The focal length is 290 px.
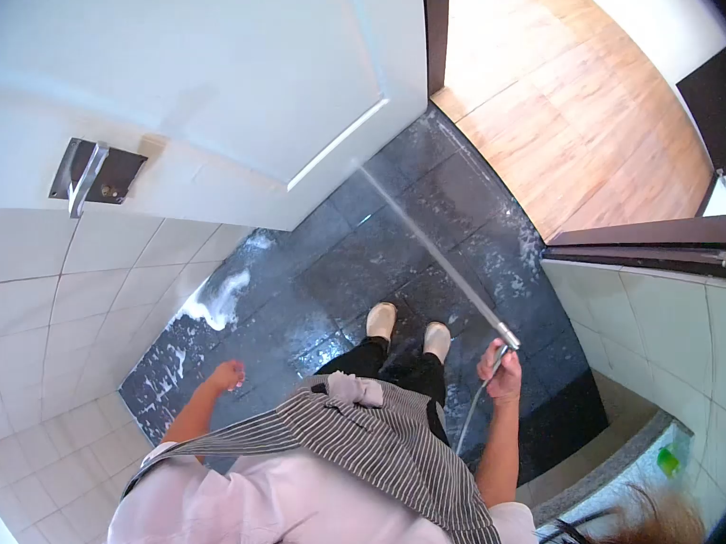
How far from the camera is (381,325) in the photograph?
118.8cm

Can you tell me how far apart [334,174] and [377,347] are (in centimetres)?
67.9

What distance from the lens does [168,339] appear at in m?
1.521

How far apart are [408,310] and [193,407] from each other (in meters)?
0.937

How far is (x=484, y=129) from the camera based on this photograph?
1051mm

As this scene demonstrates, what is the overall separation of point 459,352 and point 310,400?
1.072 metres

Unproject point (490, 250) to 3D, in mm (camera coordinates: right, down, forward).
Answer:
(529, -90, 1131)

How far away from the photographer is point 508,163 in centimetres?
105.4

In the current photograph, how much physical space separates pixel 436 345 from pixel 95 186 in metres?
1.183

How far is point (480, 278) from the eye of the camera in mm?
1155

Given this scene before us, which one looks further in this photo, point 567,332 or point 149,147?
point 567,332

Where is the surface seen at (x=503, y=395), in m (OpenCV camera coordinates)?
(0.266, 0.228, 0.467)

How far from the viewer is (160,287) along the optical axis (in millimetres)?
1152

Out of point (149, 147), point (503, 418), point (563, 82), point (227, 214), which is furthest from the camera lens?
point (563, 82)

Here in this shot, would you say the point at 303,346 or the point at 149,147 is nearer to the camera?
the point at 149,147

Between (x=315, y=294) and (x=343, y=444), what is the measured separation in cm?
108.6

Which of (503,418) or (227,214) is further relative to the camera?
(227,214)

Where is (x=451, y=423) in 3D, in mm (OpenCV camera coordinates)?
(422, 702, 1188)

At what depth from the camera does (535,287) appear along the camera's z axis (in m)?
1.097

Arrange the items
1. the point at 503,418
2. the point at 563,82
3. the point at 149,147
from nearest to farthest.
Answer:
1. the point at 149,147
2. the point at 503,418
3. the point at 563,82

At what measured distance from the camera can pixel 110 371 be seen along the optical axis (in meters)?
1.291

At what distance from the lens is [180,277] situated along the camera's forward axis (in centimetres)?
123.7

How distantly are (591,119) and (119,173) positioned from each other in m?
1.769
